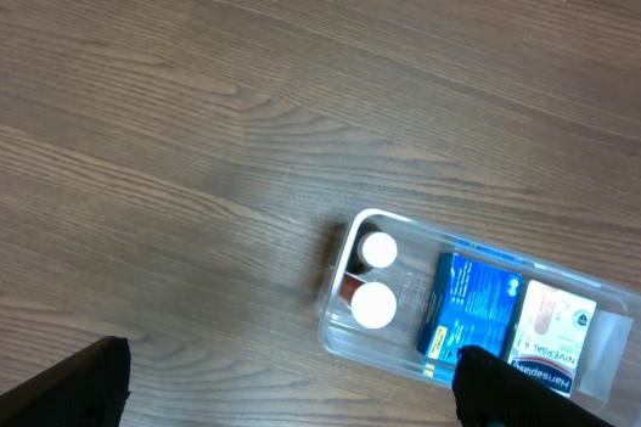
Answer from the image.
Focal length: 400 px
left/right distance from the fingertips to the blue box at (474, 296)
[millimeters] No need to be exact. Count right as positive.
Answer: 193
Estimate how much forward motion is left before the fingertips draw level with the blue box. [millimeters] No need to be exact.
Answer: 266
